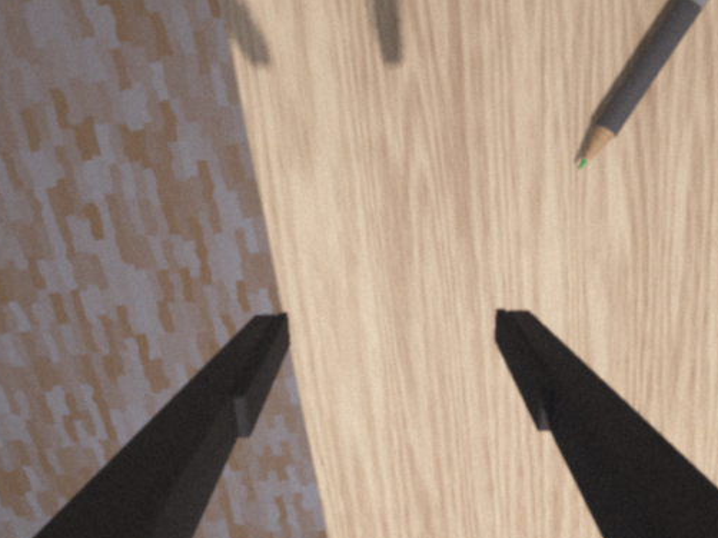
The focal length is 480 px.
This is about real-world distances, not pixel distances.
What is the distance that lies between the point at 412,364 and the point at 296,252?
106 millimetres

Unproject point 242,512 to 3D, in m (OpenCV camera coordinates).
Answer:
(-0.299, 0.630, 1.272)

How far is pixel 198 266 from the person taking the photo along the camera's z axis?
3.569 ft

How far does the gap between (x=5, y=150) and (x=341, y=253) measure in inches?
41.16

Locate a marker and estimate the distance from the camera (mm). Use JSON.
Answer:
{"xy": [648, 65], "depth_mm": 249}

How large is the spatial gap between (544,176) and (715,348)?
0.554ft

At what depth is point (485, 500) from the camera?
34.9 cm

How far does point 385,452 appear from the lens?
342 millimetres

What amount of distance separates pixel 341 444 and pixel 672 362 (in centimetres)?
23.4

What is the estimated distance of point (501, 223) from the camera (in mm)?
291

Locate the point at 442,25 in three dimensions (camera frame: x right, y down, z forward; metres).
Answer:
(0.046, -0.133, 0.263)

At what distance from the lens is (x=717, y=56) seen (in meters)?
0.257

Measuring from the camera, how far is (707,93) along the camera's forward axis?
0.263m

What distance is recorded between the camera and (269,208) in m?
0.298

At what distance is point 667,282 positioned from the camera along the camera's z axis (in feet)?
0.968
